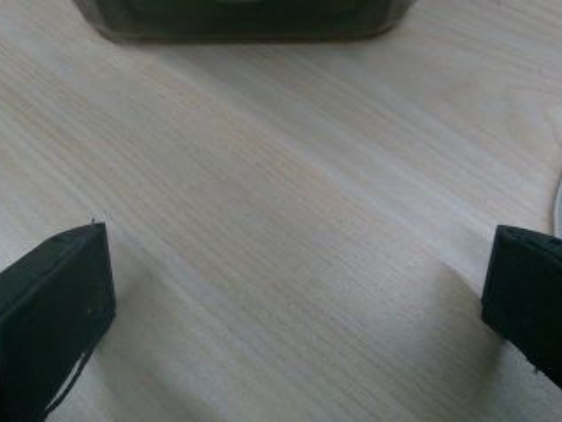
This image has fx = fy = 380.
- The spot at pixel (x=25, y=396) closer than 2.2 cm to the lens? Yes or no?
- no
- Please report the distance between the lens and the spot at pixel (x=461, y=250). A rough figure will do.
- about 11 cm
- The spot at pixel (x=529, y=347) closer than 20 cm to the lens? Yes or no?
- yes
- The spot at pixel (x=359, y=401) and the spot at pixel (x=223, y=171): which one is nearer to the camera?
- the spot at pixel (x=359, y=401)
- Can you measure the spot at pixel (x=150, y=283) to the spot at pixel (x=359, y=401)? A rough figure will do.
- about 6 cm
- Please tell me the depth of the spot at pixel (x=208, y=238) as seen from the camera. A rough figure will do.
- about 11 cm
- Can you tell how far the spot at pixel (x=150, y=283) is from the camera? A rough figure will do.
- about 10 cm
